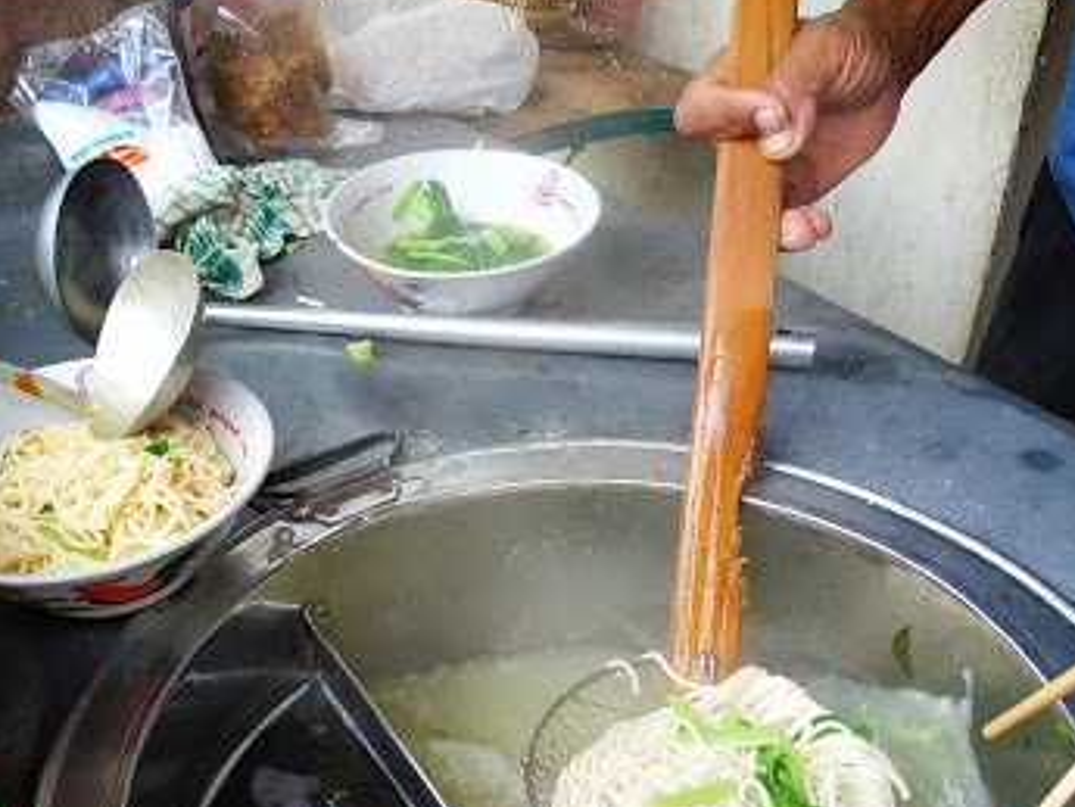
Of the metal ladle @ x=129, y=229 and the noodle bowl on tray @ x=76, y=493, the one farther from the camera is the metal ladle.
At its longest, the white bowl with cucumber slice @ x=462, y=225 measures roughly 5.9 inches.
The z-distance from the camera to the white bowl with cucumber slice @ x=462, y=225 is 37.8 inches.
